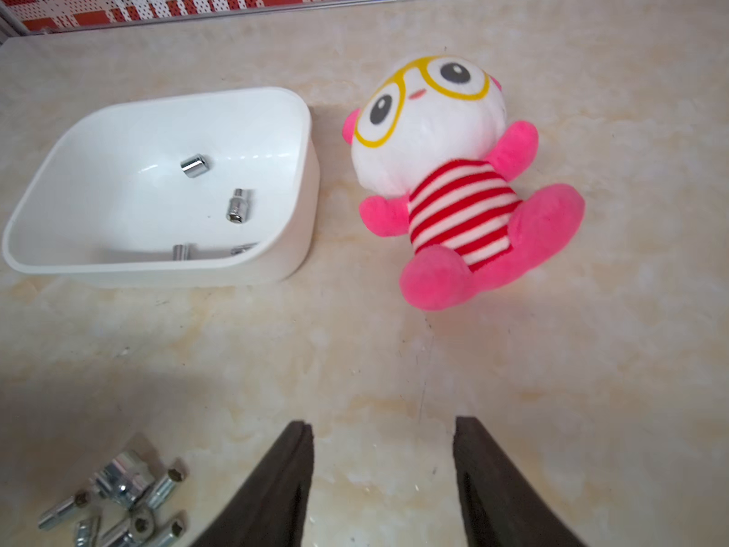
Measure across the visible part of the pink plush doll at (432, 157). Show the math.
Actual size ≈ 16.4 cm
Edge pixels: (383, 83), (514, 279)
Size in pixels = √((514 - 383)² + (279 - 83)²) = 236 px
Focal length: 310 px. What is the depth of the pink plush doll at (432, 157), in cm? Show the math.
Distance = focal length × actual size / size in pixels = 310 × 16.4 / 236 = 21.5 cm
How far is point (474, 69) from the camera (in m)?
0.223
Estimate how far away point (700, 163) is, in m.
0.262
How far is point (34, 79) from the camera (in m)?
0.472
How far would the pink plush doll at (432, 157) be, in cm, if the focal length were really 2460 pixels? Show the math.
Distance = focal length × actual size / size in pixels = 2460 × 16.4 / 236 = 170.9 cm
